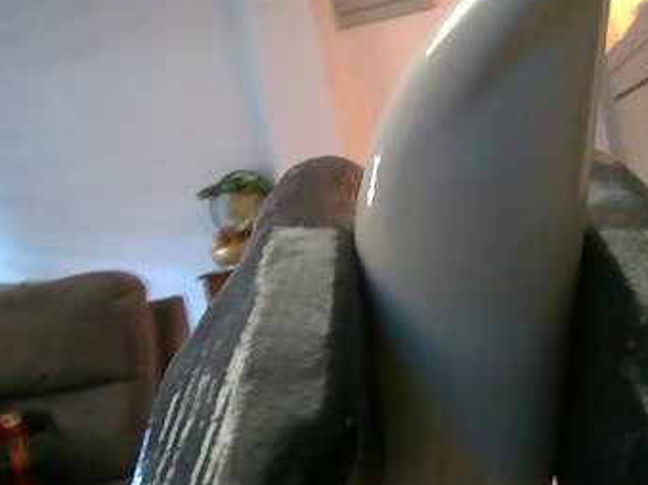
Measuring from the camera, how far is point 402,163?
0.211ft

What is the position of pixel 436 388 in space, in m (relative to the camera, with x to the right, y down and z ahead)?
(0.010, 0.013, 0.070)

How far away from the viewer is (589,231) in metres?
0.068

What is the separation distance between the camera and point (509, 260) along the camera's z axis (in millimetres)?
64

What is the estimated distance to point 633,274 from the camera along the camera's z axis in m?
0.064

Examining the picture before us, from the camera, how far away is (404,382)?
0.232 ft

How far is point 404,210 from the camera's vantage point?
0.065 meters

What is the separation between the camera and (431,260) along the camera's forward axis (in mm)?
65

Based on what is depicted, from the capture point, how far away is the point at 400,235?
0.216ft

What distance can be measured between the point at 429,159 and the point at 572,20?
0.016 metres

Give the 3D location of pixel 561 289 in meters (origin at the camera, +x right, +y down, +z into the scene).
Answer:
(0.020, 0.004, 0.066)

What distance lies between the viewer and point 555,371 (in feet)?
0.229

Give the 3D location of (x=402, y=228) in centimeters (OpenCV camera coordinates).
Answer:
(0.7, -0.1, 6.6)
